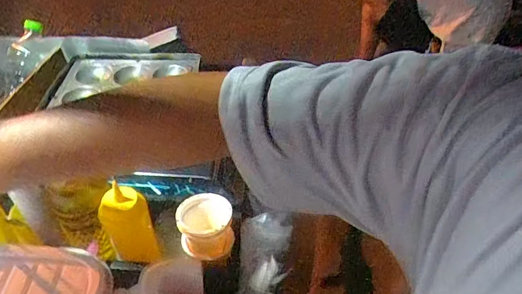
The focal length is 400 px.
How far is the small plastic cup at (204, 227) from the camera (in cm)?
55.0
